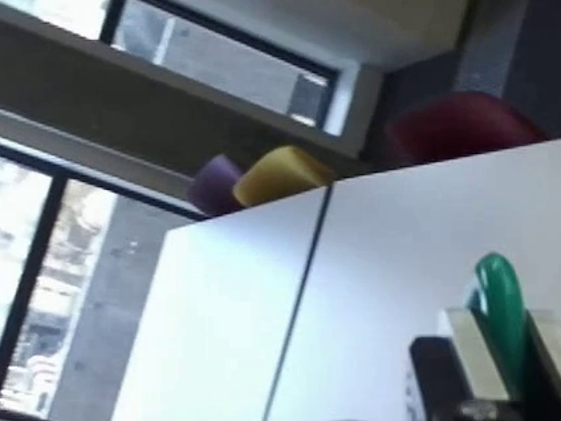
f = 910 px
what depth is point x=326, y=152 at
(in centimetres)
376.4 centimetres
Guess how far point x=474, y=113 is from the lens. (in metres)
1.343 metres
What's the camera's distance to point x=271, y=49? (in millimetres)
3976 millimetres
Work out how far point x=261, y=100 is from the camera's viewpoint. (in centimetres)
397.5 centimetres
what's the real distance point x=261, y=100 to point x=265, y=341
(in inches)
86.5 inches
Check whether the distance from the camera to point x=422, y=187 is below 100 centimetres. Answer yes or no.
no
